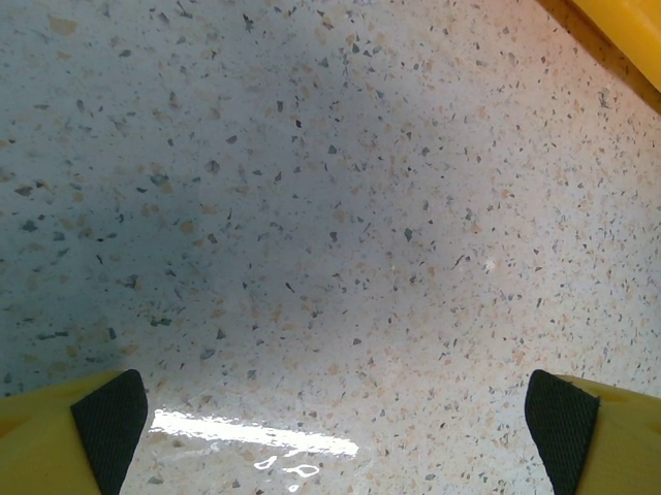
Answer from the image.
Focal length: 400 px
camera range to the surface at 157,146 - 102 mm
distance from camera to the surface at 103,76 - 96 mm
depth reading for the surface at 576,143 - 168 mm
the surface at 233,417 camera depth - 117 mm
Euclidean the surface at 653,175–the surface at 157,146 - 220 mm
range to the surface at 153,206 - 103 mm
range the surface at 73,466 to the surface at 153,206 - 59 mm
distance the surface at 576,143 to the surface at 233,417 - 170 mm
